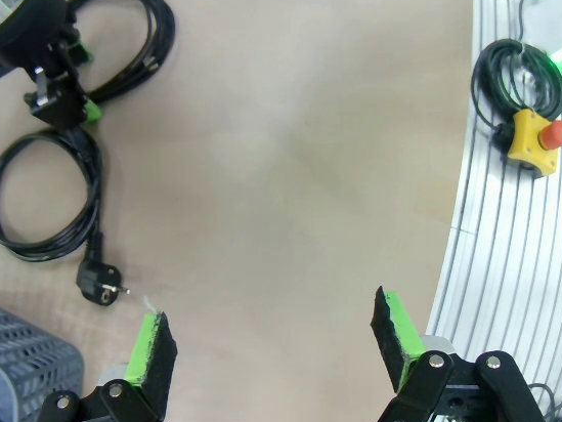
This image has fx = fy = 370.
depth of the chunky round plug at <105, 291> - 29.4 centimeters
sensor-to-spot at <29, 222> distance - 32.7 centimeters
measured depth of the emergency-stop button at <534, 137> - 43.6 centimeters
further back: the spot at <37, 8> or the spot at <427, 317> - The spot at <427, 317>
